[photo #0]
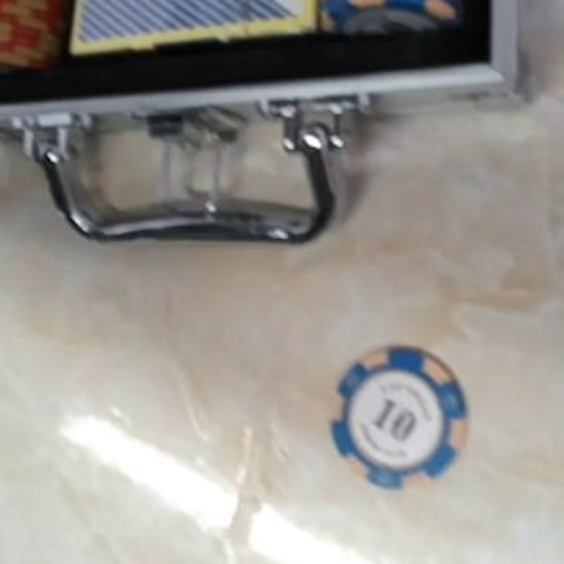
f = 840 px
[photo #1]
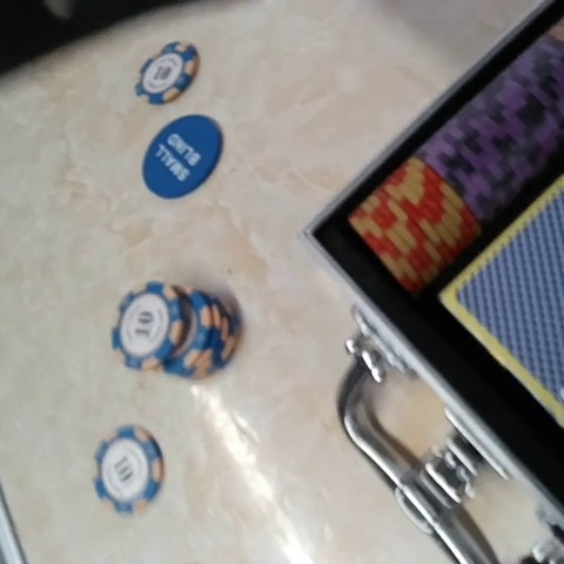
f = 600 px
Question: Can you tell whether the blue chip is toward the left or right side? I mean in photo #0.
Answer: Right.

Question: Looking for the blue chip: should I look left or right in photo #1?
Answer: Left.

